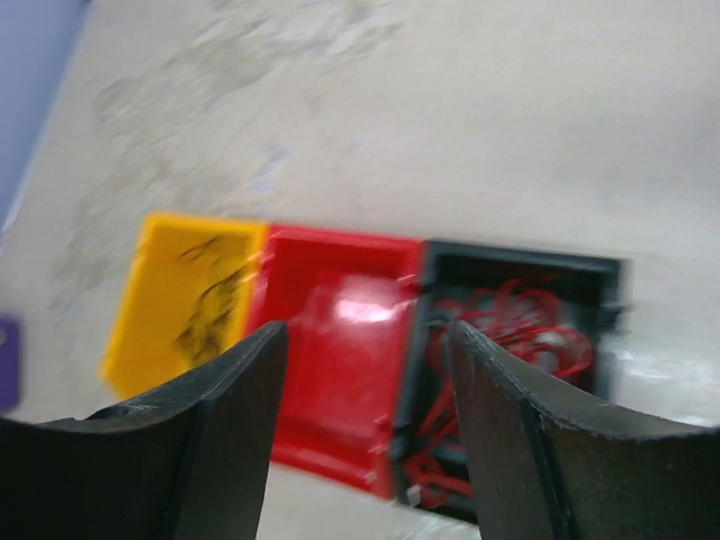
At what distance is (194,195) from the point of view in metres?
0.464

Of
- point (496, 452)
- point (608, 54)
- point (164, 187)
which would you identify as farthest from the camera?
point (164, 187)

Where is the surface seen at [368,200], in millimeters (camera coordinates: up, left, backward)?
(68, 0, -400)

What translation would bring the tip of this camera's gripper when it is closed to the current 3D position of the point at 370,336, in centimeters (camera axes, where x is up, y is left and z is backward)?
(-3.2, -0.3, -21.9)

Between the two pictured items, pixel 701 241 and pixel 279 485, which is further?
pixel 279 485

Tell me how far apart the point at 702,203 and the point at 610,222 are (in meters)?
0.062

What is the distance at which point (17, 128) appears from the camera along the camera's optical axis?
1.936 feet

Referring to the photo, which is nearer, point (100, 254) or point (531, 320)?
point (531, 320)

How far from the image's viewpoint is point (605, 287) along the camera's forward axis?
25.4 centimetres

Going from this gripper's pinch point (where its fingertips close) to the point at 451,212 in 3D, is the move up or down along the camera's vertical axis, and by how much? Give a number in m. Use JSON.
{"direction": "up", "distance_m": 0.072}

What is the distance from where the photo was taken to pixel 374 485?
0.983 feet

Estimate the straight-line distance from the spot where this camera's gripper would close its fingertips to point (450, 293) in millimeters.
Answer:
172

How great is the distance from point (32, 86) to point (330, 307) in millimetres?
559

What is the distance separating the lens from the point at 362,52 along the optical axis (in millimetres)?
439

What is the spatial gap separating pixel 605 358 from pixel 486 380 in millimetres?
182

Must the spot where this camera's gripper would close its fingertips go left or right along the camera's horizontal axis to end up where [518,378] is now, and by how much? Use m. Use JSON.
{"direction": "right", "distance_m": 0.032}

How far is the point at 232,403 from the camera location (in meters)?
0.091

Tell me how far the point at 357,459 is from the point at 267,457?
21.6cm

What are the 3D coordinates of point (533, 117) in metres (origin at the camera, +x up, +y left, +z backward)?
(0.134, -0.139, -0.371)

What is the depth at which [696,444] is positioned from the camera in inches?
1.59

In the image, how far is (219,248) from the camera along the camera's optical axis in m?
0.381

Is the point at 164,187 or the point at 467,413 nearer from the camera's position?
the point at 467,413

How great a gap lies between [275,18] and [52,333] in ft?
1.397

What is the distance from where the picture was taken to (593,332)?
0.278 m

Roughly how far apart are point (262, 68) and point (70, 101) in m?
0.283

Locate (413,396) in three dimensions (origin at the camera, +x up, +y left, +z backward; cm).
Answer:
(-7.4, -2.7, -27.3)

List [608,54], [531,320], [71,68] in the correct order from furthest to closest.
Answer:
1. [71,68]
2. [608,54]
3. [531,320]
